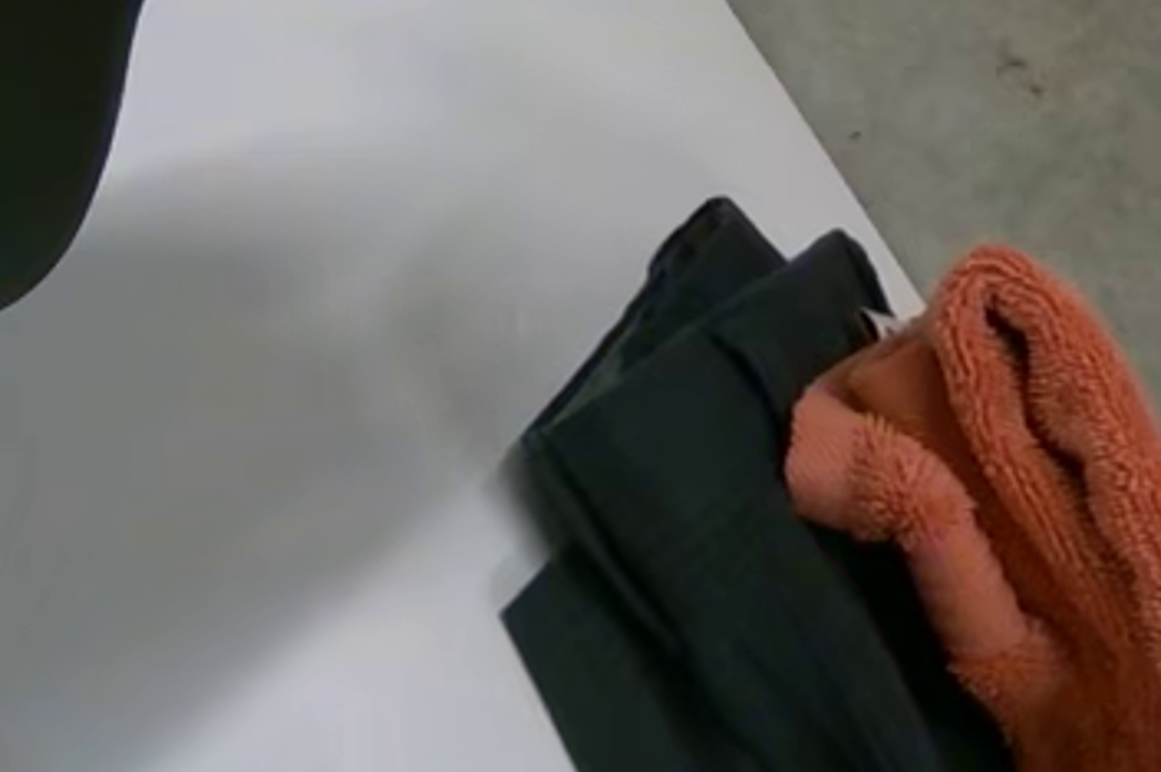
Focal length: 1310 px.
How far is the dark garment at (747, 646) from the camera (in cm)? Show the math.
Real size ≈ 8.4 cm
Edges: (545, 701), (914, 601)
Size in the image = √((914 - 545)² + (701 - 601)²) = 382 px
Depth = focal length × real size / size in the image = 1310 × 8.4 / 382 = 28.8 cm
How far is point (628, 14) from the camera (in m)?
0.543
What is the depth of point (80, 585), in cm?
19.8
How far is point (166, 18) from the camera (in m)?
0.286
